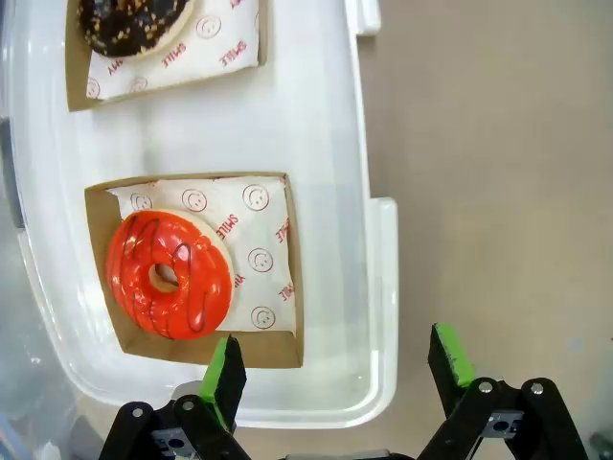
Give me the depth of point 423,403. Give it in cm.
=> 25.9 cm
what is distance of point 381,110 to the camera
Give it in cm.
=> 20.4 cm
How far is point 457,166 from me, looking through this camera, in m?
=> 0.215 m
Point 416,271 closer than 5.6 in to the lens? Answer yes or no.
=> No
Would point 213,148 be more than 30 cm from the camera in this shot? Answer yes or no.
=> No
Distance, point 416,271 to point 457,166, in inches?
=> 3.1 in
